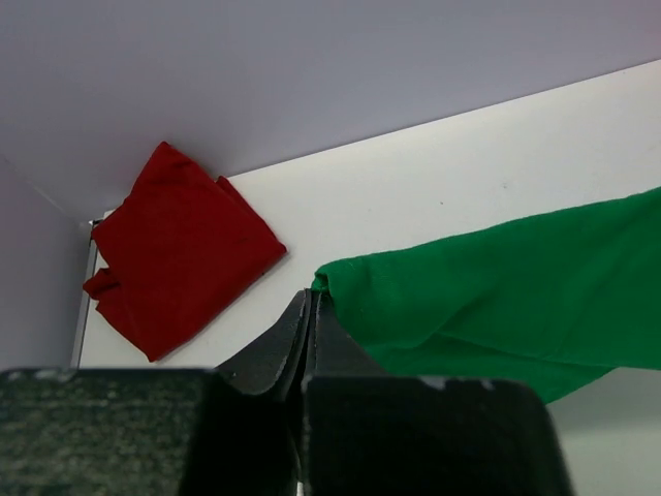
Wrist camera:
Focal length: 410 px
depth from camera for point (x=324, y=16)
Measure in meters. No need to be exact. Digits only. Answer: 0.44
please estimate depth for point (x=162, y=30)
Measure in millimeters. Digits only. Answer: 419
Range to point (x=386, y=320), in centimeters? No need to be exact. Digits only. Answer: 16
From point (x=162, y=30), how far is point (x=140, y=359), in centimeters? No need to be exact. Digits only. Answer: 37
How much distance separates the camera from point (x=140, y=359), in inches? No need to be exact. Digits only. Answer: 19
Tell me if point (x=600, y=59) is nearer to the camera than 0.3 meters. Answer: no
